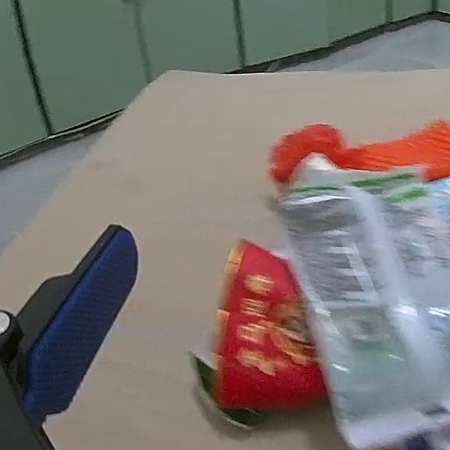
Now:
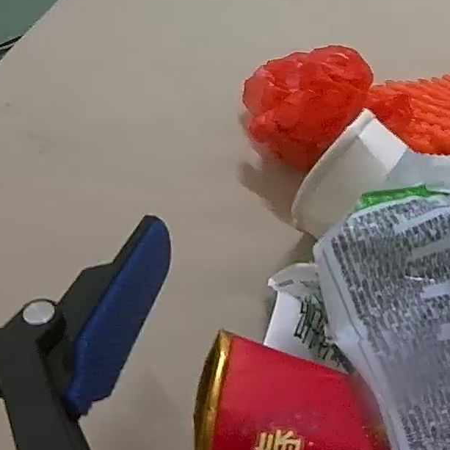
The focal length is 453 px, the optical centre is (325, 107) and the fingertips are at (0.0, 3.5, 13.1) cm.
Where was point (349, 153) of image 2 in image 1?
[302, 175]
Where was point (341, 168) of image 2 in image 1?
[297, 183]
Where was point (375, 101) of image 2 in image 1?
[341, 154]
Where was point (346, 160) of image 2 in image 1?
[300, 179]
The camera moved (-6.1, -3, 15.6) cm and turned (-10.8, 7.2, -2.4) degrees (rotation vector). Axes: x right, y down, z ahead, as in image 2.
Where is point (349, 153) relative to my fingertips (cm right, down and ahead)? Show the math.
In image 1: (302, 175)
Lens distortion: small
Corrected for the turn = (302, 175) rotated by (10.8, -7.2, 2.4) degrees = (244, 87)
Parallax in x = 244 - 349 = -105 px
Pixels from centre = 244 - 325 = -81 px
Depth = (focal length * move right - pixels from centre * move ahead) / parallax = (453 * (-6.1) - (-81) * 15.6) / (-105) = (-2763.3 - (-1263.6)) / (-105) = -1499.7 / (-105) = 14.3 cm
Right of the camera = (x - centre x) * depth / focal length = (349 - 325) * 14.3 / 453 = 0.8 cm
Down from the camera = (y - centre y) * depth / focal length = (153 - 107) * 14.3 / 453 = 1.5 cm
From the fingertips = (right, down, depth) - fingertips = (0.8, 1.5, 14.3) - (0.0, 3.5, 13.1) = (0.8, -2.0, 1.2) cm
Between the fingers? no
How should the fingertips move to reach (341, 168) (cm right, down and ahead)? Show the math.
In image 1: (297, 183)
Lens distortion: small
Corrected for the turn = (297, 183) rotated by (10.8, -7.2, 2.4) degrees = (238, 95)
Parallax in x = 238 - 341 = -103 px
Pixels from centre = 238 - 325 = -87 px
Depth = (focal length * move right - pixels from centre * move ahead) / parallax = (453 * (-6.1) - (-87) * 15.6) / (-103) = (-2763.3 - (-1357.2)) / (-103) = -1406.1 / (-103) = 13.7 cm
Right of the camera = (x - centre x) * depth / focal length = (341 - 325) * 13.7 / 453 = 0.5 cm
Down from the camera = (y - centre y) * depth / focal length = (168 - 107) * 13.7 / 453 = 1.8 cm
From the fingertips = (right, down, depth) - fingertips = (0.5, 1.8, 13.7) - (0.0, 3.5, 13.1) = (0.5, -1.7, 0.6) cm
Between the fingers? maybe
